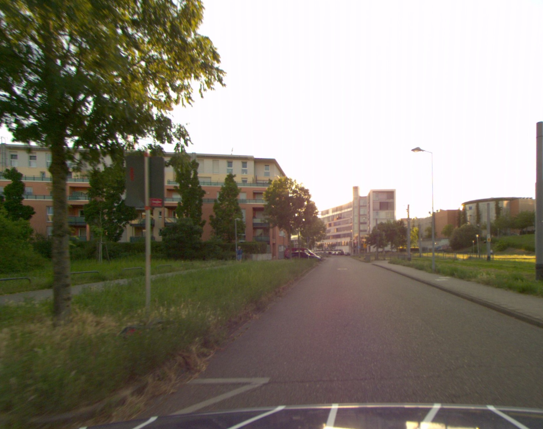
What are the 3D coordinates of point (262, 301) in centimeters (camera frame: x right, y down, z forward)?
(-21, 255, 884)

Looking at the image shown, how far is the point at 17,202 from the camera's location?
44.6 meters

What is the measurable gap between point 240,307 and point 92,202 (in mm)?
41930

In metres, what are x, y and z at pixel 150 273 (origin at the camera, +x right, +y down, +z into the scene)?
(-6.29, 3.31, 17.96)

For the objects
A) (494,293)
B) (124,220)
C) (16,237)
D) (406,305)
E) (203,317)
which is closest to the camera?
(203,317)

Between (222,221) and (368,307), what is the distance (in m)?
35.1

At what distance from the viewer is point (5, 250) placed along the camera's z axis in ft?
62.4

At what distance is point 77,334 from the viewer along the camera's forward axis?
5.38m

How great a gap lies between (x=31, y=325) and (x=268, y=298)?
5210 millimetres

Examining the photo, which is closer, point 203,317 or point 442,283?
point 203,317

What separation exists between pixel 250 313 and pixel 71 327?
11.0 feet

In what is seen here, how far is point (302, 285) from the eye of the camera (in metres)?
13.9

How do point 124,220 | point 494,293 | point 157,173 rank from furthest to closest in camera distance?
point 124,220
point 494,293
point 157,173

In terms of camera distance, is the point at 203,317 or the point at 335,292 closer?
the point at 203,317

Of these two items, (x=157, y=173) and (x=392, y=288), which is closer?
(x=157, y=173)

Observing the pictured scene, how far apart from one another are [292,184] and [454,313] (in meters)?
23.4

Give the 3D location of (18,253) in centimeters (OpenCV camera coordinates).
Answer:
(-1331, 234, 1962)

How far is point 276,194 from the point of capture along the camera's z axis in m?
29.0

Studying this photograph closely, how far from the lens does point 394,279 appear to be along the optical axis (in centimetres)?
1512

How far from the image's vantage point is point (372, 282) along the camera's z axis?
14.0 m

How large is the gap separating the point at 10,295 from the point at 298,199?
20.8 m

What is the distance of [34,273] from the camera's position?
16.9m

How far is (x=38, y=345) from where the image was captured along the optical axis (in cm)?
495
